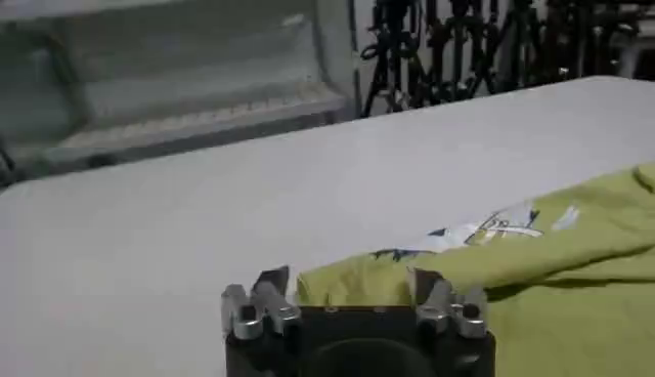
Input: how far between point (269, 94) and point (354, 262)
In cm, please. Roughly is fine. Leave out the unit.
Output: 117
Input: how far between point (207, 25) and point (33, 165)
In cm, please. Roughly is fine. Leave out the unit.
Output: 73
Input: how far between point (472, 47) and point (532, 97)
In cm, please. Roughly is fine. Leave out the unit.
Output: 90
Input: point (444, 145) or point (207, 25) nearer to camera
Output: point (444, 145)
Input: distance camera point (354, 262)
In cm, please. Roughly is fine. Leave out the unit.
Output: 30
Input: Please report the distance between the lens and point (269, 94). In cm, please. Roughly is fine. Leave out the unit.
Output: 135
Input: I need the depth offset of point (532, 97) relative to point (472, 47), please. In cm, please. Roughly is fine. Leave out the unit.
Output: -77
